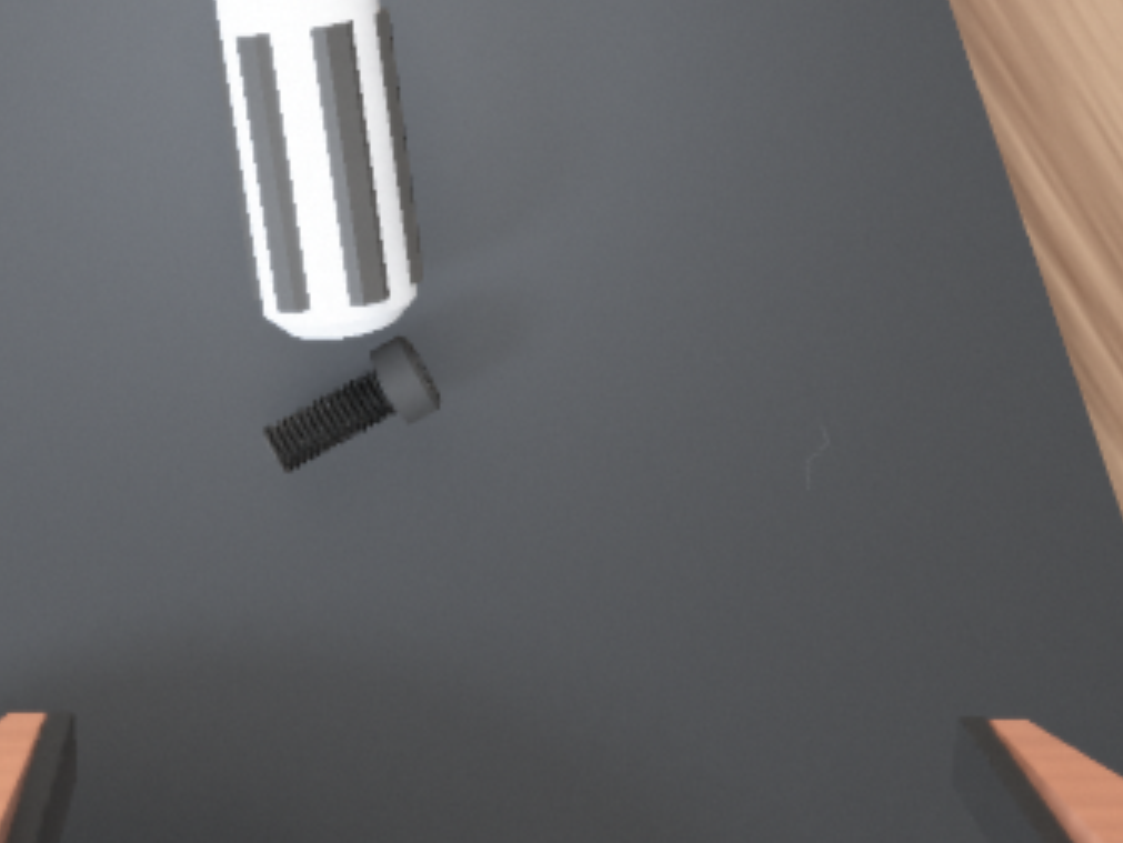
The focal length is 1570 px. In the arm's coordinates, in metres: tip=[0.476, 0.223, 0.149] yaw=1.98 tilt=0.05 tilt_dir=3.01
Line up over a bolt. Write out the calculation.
Bolt: at (358, 404)
Spot straight below the gripper: (403, 298)
Offset right in the picture ~ -0.007 m
Offset up in the picture ~ -0.013 m
Picture right, in the arm's axes = (cos(yaw), sin(yaw)) = (cos(1.98), sin(1.98)) = (-0.398, 0.917)
Picture up, in the arm's axes = (-sin(yaw), cos(yaw)) = (-0.917, -0.398)
Move = offset right * picture right + offset up * picture up = -0.007 * (-0.398, 0.917) + (-0.013) * (-0.917, -0.398) = (0.015, -0.001) m
New position = tip + move = (0.476, 0.223) + (0.015, -0.001) = (0.491, 0.222) m
Length of the move = sqrt(0.015**2 + (-0.001)**2) = 0.015 m
Lined up to begin with (within 0.02 m)? 0.015 < 0.02, so yes
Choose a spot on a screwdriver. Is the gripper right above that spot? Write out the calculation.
Screwdriver: at (311, 88)
Spot straight below the gripper: (403, 298)
Offset right in the picture ~ -0.014 m
Offset up in the picture ~ 0.036 m
Picture right, in the arm's axes = (cos(yaw), sin(yaw)) = (cos(1.98), sin(1.98)) = (-0.398, 0.917)
Picture up, in the arm's axes = (-sin(yaw), cos(yaw)) = (-0.917, -0.398)
Move = offset right * picture right + offset up * picture up = -0.014 * (-0.398, 0.917) + 0.036 * (-0.917, -0.398) = (-0.027, -0.027) m
New position = tip + move = (0.476, 0.223) + (-0.027, -0.027) = (0.449, 0.196) m
Length of the move = sqrt((-0.027)**2 + (-0.027)**2) = 0.038 m
Lined up (within 0.02 m)? 0.038 >= 0.02, so no
